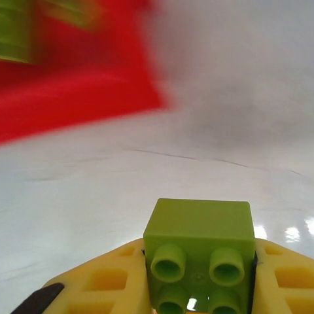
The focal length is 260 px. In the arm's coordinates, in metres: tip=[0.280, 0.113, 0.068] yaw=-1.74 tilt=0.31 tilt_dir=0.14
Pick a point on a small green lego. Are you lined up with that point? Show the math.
Small green lego: pixel (199, 245)
Going straight down, the gripper lands at: (200, 254)
Error right in the image: about 0.002 m
Error up in the image: about 0.014 m
Image right, in the arm's axes = (cos(yaw), sin(yaw)) = (cos(-1.74), sin(-1.74)) = (-0.168, -0.986)
Image up, in the arm's axes = (-sin(yaw), cos(yaw)) = (0.986, -0.168)
Move = error right * image right + error up * image up = 0.002 * (-0.168, -0.986) + 0.014 * (0.986, -0.168) = (0.013, -0.004) m
Target = tip + move = (0.280, 0.113) + (0.013, -0.004) = (0.293, 0.109) m
Distance to move = sqrt(0.013^2 + (-0.004)^2) = 0.014 m
Lined up (within 0.02 m)? 0.014 < 0.02, so yes
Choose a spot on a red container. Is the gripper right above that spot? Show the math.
Red container: pixel (63, 91)
Going straight down, the gripper lands at: (200, 254)
Error right in the image: about -0.057 m
Error up in the image: about 0.059 m
Image right, in the arm's axes = (cos(yaw), sin(yaw)) = (cos(-1.74), sin(-1.74)) = (-0.168, -0.986)
Image up, in the arm's axes = (-sin(yaw), cos(yaw)) = (0.986, -0.168)
Move = error right * image right + error up * image up = -0.057 * (-0.168, -0.986) + 0.059 * (0.986, -0.168) = (0.068, 0.046) m
Target = tip + move = (0.280, 0.113) + (0.068, 0.046) = (0.348, 0.159) m
Distance to move = sqrt(0.068^2 + 0.046^2) = 0.082 m
Lined up (within 0.02 m)? 0.082 >= 0.02, so no
